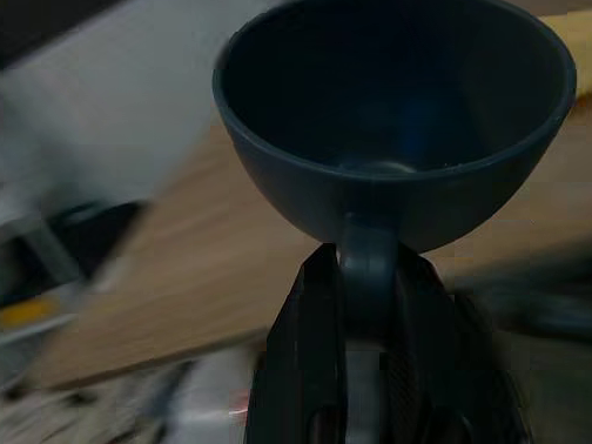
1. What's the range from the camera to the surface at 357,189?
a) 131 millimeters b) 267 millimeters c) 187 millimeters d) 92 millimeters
d
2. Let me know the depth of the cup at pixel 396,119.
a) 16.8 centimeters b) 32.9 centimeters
a
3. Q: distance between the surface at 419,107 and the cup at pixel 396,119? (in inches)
0.4 inches
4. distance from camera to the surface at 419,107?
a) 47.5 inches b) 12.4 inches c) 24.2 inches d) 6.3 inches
d
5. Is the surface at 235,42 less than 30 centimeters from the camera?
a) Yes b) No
a
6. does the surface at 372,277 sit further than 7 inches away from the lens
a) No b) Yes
a
